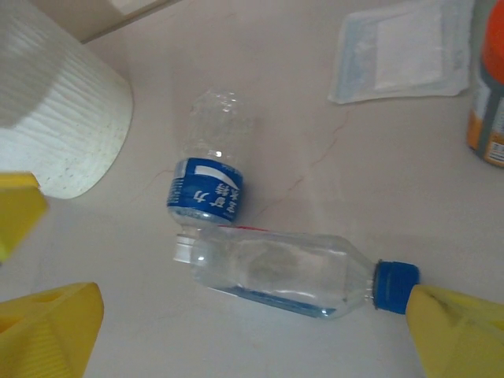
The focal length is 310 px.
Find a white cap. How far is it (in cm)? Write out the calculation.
Pixel: (183, 250)
Edge pixels: (180, 262), (186, 236)
Size in the image = sqrt((186 - 180)^2 + (262 - 236)^2) = 27 px
Physical size ≈ 2.2 cm
Distance = focal length * physical size / size in the image = 310 * 2.2 / 27 = 25.3 cm
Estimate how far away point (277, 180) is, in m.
0.29
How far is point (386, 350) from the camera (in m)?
0.20
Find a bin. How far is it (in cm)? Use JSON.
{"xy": [55, 119], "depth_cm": 36.0}
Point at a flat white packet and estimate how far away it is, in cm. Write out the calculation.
Pixel: (405, 51)
Edge pixels: (336, 54), (468, 45)
Size in the image = sqrt((468 - 336)^2 + (54 - 45)^2) = 132 px
Physical size ≈ 10.6 cm
Distance = focal length * physical size / size in the image = 310 * 10.6 / 132 = 24.9 cm
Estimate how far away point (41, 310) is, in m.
0.07
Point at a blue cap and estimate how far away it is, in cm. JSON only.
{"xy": [396, 287], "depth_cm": 18.0}
